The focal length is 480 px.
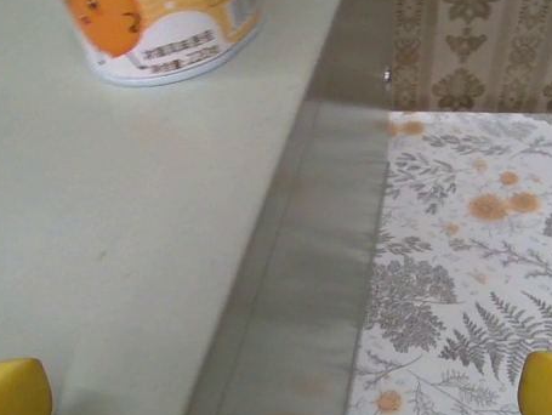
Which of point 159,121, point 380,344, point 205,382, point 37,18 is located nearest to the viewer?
point 205,382

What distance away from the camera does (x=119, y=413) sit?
96 millimetres

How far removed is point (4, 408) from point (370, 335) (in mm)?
417

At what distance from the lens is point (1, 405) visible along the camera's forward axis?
3.16 inches

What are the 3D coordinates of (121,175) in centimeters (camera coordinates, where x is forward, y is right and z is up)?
(14.3, -4.7, 1.0)

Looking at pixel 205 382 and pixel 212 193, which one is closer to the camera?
pixel 205 382

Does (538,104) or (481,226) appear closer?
(481,226)

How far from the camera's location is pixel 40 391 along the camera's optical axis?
0.092 metres

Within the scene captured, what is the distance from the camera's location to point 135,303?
11.3 cm

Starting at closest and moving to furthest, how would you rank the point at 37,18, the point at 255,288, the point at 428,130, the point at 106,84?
1. the point at 255,288
2. the point at 106,84
3. the point at 37,18
4. the point at 428,130

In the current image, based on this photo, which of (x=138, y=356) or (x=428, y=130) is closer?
(x=138, y=356)

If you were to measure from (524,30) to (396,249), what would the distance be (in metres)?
0.312

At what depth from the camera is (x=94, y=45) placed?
0.547 ft

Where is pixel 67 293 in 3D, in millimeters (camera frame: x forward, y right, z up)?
(118, -52, -21)

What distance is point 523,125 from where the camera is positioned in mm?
614

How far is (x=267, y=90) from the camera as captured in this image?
6.28 inches

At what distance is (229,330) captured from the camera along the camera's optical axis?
0.375 feet

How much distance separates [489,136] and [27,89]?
0.569 m

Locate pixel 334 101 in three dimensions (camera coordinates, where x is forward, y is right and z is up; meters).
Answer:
(0.204, 0.025, 0.046)

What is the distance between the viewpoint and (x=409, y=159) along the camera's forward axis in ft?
1.984

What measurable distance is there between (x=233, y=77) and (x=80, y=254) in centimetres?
8.1

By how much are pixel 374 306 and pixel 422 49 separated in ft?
1.123
